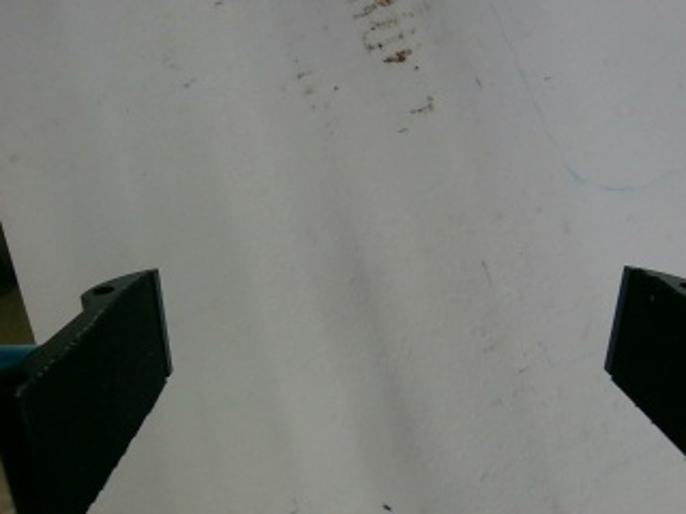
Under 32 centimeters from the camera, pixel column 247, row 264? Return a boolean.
true
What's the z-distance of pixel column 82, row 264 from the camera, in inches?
about 9.7 inches
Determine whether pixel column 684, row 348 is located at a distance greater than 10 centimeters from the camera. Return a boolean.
false
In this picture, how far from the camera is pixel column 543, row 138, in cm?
about 25.7 centimeters
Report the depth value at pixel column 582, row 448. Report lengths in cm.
about 23.8 centimeters
